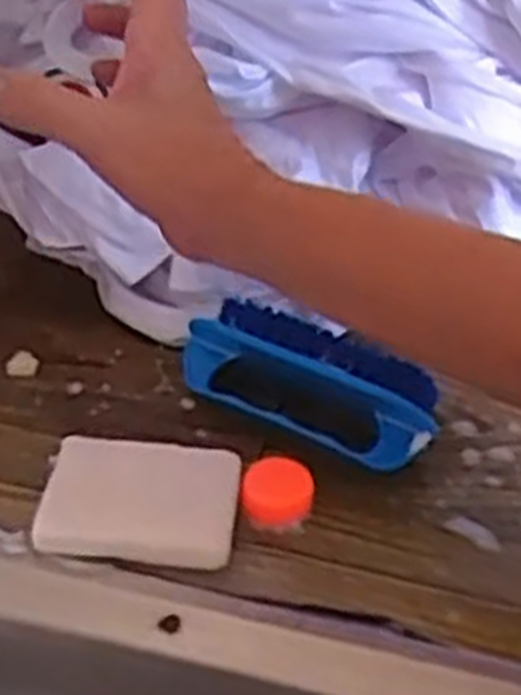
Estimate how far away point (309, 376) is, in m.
0.52
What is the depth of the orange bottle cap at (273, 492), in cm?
50.3
